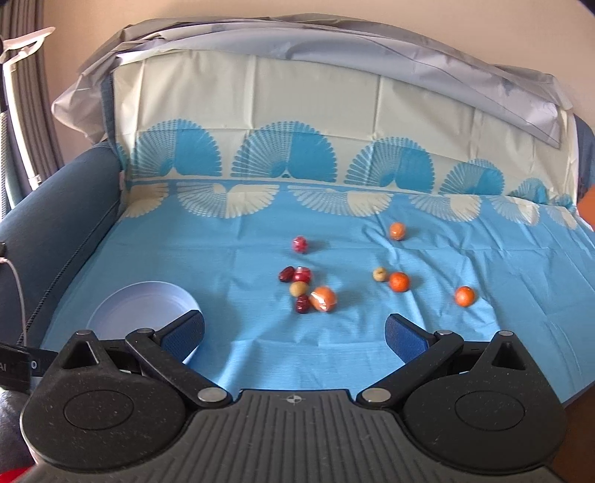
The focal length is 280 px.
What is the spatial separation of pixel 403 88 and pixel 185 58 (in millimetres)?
580

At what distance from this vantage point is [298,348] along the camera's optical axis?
0.380 metres

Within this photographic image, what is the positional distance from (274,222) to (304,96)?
33.3 centimetres

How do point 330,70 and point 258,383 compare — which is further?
point 330,70

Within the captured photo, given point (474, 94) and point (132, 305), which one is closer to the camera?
point (132, 305)

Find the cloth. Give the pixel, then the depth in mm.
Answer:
[260, 357], 362 mm

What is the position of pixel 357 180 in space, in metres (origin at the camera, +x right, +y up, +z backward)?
(0.172, 0.188, -0.740)

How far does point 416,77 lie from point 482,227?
0.441 meters

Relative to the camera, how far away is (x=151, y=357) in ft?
0.231

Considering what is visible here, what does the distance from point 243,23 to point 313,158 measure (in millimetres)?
427

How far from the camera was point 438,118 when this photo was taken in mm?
654

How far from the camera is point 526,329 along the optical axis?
14.91 inches

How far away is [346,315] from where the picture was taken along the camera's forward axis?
1.413ft

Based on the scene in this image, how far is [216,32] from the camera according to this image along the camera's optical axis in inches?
20.54

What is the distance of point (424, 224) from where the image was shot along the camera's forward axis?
2.061 feet

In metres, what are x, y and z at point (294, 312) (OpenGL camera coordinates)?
(-0.002, -0.101, -0.433)

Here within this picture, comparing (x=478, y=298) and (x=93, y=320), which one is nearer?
(x=93, y=320)

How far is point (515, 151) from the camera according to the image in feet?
2.237
